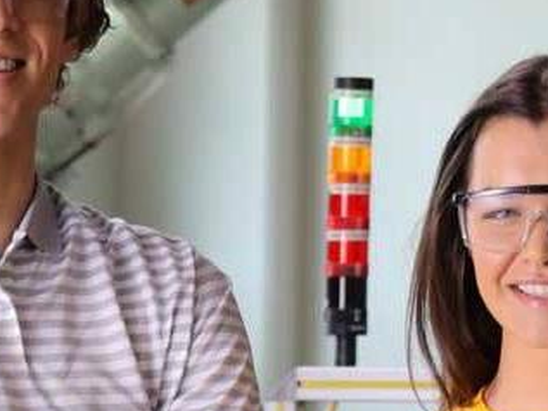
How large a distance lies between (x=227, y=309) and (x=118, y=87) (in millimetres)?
3028

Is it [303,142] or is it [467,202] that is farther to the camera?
[303,142]

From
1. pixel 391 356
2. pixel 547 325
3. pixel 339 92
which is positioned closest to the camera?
pixel 547 325

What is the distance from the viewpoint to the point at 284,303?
785cm

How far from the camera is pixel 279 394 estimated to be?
12.3ft

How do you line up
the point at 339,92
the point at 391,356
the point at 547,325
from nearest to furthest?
the point at 547,325 → the point at 339,92 → the point at 391,356

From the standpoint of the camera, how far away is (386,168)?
7829 millimetres

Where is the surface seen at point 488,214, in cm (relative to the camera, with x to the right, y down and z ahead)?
(18, 1, 191)

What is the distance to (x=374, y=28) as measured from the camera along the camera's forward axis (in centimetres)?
791

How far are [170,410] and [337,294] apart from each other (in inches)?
108

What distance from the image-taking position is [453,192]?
6.48 ft

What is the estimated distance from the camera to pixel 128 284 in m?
1.99

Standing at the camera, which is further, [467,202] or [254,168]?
[254,168]

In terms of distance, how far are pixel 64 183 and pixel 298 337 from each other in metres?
2.25

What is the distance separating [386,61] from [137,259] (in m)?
5.92

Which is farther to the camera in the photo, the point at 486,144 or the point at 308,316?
the point at 308,316

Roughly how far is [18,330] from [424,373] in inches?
64.0

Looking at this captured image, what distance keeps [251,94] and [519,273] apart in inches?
238

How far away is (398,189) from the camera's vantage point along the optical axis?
307 inches

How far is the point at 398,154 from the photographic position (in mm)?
7803

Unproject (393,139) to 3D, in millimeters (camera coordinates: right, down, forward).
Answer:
(415, -232, 7822)

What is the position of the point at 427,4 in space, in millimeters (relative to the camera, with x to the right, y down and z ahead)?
(534, -699, 7802)

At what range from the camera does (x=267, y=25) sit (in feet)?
25.8
